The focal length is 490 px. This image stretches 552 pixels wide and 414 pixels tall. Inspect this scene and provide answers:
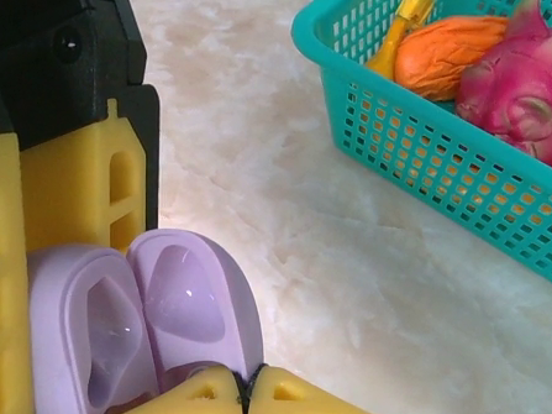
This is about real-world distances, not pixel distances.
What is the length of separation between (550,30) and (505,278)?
165 millimetres

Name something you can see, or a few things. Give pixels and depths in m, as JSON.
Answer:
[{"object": "orange fruit", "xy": [455, 53], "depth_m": 0.368}]

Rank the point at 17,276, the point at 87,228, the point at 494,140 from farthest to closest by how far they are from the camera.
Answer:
the point at 494,140
the point at 87,228
the point at 17,276

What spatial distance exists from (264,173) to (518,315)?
0.193 metres

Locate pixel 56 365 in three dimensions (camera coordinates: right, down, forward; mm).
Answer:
(-32, 23, 69)

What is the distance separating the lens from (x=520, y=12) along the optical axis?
34.9 centimetres

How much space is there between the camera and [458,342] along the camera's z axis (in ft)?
0.983

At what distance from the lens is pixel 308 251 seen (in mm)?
329

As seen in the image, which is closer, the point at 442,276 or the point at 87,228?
the point at 87,228

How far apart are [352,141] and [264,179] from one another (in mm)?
69

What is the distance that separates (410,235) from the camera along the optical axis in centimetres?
34.2

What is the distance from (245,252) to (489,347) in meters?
0.161

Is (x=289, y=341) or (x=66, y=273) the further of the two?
(x=289, y=341)

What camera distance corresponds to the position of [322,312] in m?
0.304

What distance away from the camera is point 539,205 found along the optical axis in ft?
0.885

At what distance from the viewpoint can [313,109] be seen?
1.335ft

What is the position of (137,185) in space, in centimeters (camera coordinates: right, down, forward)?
(-2.8, -0.4, 9.8)

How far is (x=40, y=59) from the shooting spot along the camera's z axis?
84mm
